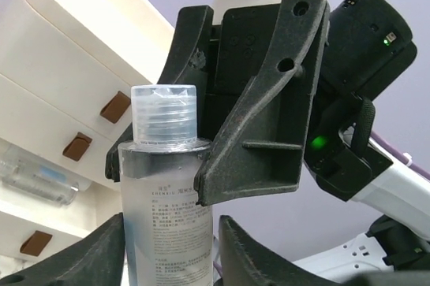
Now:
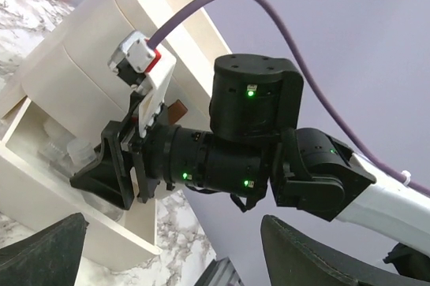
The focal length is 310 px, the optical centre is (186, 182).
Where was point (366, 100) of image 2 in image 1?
hidden
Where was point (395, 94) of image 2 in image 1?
hidden
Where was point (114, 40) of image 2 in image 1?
[32, 39]
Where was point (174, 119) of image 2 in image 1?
[121, 112]
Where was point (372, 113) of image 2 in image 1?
hidden
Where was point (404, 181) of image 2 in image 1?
moved
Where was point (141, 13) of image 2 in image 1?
[54, 5]
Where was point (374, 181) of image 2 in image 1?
moved
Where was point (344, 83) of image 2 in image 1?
hidden
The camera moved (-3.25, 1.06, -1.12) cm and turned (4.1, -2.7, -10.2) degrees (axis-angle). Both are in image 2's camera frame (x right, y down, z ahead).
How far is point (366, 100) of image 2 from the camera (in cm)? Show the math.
Same point in image 1: hidden, so can't triangulate
Depth ≈ 60.4 cm
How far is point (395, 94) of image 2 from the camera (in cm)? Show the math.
Same point in image 1: hidden, so can't triangulate
Depth ≈ 58.4 cm
